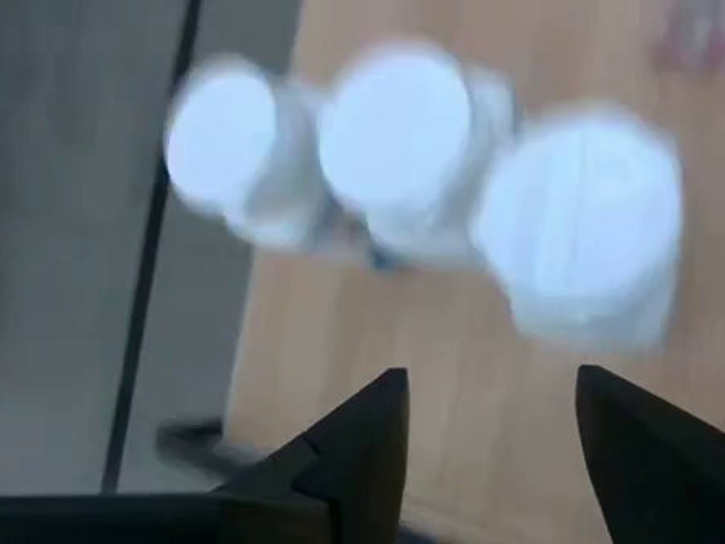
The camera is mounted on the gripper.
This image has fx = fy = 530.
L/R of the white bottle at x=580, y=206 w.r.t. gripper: right
